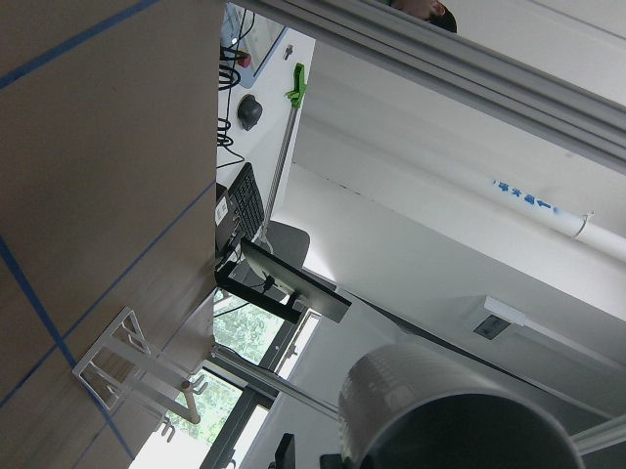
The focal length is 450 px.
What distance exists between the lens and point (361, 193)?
2487mm

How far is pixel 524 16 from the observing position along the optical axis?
2156 mm

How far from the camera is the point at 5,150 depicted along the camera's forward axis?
41.3cm

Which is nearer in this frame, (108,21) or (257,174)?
(108,21)

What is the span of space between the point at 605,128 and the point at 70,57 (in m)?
0.56

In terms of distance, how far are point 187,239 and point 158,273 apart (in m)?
0.09

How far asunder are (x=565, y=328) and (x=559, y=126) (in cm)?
236.8

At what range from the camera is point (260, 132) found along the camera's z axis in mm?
1291

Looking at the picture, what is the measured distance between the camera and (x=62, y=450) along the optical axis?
80.9cm

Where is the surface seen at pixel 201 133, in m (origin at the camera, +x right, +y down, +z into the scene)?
(-0.183, -0.171, 0.747)

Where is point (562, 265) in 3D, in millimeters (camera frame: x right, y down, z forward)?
(1326, 150, 2415)

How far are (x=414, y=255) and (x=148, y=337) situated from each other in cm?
192.8

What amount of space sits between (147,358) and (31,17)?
1.750ft

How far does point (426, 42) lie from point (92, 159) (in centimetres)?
40.6

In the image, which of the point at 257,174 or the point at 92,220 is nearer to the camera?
the point at 92,220

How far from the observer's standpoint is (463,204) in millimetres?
2555

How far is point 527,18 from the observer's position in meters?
2.16

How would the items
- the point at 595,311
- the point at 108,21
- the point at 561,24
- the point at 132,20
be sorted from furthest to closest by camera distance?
the point at 595,311 > the point at 561,24 > the point at 132,20 > the point at 108,21

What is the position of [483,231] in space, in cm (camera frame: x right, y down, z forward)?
(92.4, -3.3, 247.0)

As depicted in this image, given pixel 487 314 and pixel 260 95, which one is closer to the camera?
pixel 260 95

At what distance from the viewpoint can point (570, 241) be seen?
251.3 centimetres

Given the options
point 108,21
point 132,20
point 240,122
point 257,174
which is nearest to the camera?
point 108,21

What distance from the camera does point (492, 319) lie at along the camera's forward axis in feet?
8.57
